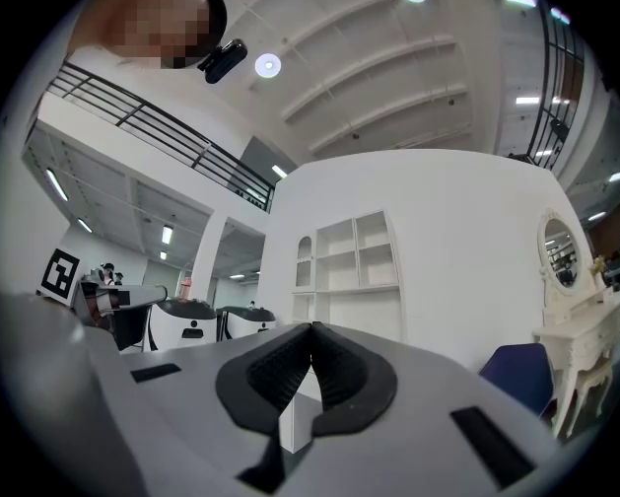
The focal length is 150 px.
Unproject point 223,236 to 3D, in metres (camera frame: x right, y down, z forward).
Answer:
(-1.807, -0.258, 2.861)

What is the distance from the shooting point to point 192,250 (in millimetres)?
3737

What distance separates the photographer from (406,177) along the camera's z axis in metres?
1.310

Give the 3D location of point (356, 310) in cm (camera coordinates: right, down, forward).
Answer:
(40.6, 54.2, 122.2)

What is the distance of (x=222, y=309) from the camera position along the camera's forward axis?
1431 mm

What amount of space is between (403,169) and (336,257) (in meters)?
1.236

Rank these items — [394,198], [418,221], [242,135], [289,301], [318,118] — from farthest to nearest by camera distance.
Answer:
[318,118], [242,135], [289,301], [394,198], [418,221]

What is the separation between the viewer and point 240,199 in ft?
7.488

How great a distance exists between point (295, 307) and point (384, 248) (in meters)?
0.967

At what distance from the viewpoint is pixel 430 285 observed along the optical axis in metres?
0.917

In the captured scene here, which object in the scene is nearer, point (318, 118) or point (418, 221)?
point (418, 221)

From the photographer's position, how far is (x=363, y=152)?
4507 millimetres

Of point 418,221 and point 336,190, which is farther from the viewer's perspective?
point 336,190

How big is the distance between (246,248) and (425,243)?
3.645m

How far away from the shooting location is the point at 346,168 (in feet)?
6.257

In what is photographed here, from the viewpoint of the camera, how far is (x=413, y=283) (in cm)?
100.0

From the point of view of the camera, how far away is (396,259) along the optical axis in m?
0.952

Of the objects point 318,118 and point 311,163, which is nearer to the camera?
point 311,163

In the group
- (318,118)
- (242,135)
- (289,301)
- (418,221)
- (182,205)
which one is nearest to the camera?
(418,221)

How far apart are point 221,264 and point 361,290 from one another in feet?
17.494

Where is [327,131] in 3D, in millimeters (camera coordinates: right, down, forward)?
(571, -3865, 4179)

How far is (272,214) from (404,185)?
7.024 feet

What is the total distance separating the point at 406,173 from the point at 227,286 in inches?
294.37
